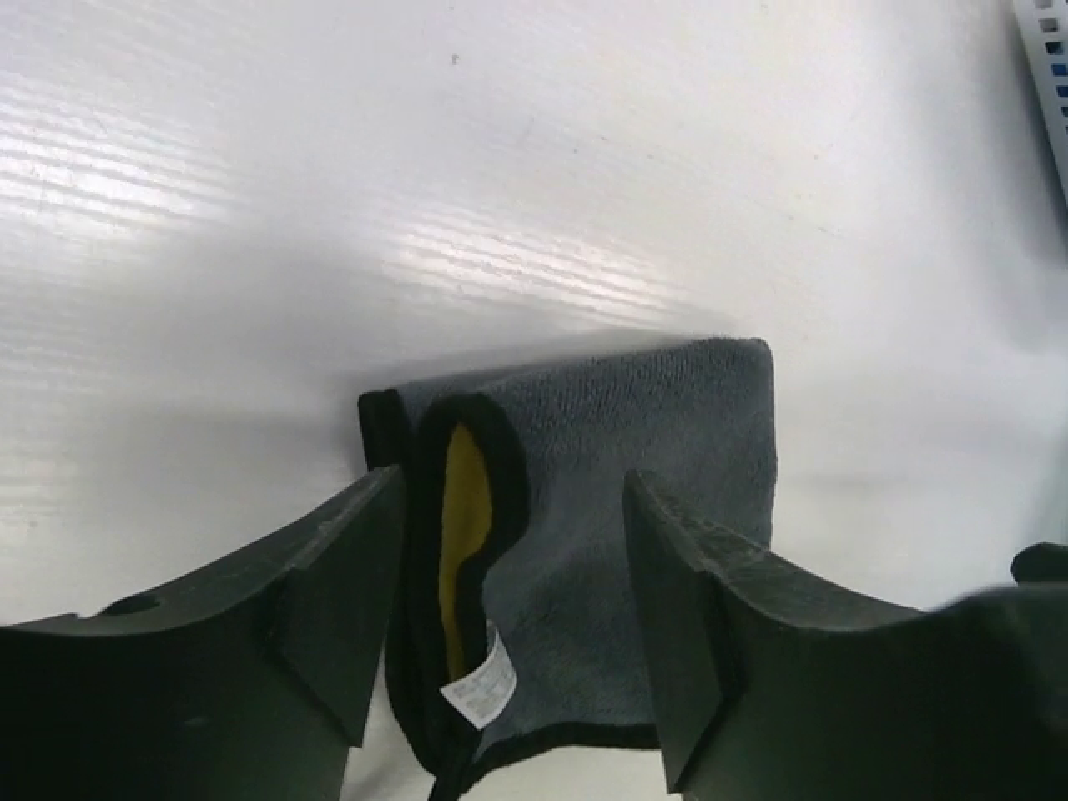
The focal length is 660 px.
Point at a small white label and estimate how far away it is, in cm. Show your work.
Position in the image: (479, 696)
Edge pixels: (462, 713), (506, 652)
Apparent size = √((506 - 462)² + (713 - 652)²) = 75 px
True size ≈ 2.1 cm
Depth = focal length × true size / apparent size = 660 × 2.1 / 75 = 18.5 cm
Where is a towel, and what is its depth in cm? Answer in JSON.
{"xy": [513, 616], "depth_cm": 21.1}
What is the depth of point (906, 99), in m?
0.268
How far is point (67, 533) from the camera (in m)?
0.161
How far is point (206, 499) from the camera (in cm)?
17.5
